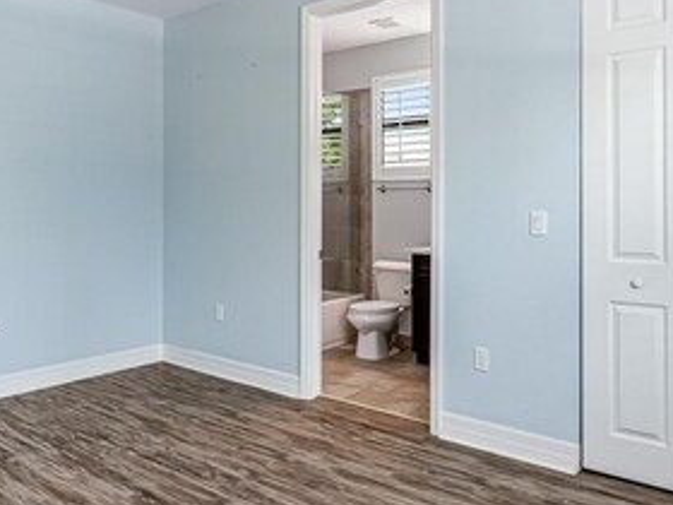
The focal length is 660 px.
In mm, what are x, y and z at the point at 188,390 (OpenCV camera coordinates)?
(-999, 911, 4348)

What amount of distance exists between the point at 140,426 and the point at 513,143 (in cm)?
250

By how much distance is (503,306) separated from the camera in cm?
343

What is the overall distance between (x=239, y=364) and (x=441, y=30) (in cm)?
254

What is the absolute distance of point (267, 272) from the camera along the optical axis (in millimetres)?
4403

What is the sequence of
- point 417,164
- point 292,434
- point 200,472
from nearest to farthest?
point 200,472
point 292,434
point 417,164

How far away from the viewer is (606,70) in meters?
3.07

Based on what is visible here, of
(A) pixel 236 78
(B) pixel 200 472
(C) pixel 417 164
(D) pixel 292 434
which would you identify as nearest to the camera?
(B) pixel 200 472

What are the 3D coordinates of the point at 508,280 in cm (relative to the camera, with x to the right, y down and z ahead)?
(83, 13, 341)

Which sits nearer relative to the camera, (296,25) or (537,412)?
(537,412)

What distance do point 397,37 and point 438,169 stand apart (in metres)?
2.87

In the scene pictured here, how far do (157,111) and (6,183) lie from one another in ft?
4.45

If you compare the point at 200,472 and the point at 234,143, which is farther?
the point at 234,143

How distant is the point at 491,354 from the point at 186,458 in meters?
1.61

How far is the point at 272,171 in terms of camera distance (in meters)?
4.36

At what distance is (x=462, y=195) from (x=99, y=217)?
2.59 m

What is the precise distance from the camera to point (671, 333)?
300 cm

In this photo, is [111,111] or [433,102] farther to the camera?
[111,111]

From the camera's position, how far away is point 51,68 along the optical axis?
13.8ft

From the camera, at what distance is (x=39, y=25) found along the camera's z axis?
163 inches

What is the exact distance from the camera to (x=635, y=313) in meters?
3.08

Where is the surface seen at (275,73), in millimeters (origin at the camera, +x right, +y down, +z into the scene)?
(-421, -1195, 4299)

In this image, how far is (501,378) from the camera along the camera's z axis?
136 inches
